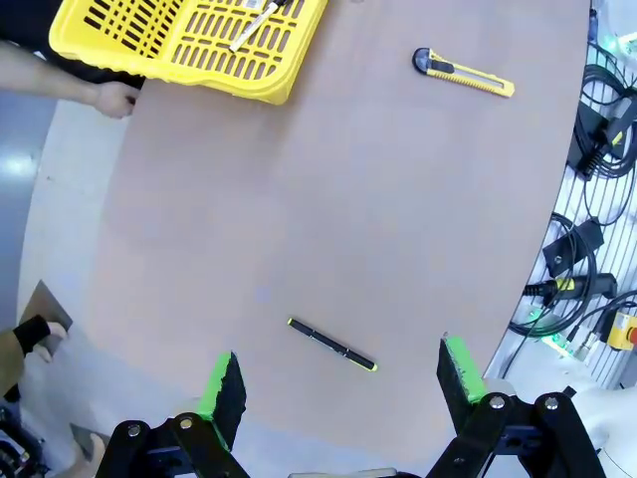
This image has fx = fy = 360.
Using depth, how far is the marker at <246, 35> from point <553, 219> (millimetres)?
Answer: 574 millimetres
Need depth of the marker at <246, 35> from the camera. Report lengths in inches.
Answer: 15.8 inches
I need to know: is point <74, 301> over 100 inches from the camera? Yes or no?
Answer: no
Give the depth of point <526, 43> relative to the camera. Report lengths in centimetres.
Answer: 40.2 centimetres
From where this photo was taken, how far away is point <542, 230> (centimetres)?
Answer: 43.3 centimetres
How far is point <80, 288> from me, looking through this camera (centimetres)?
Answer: 139.4 centimetres
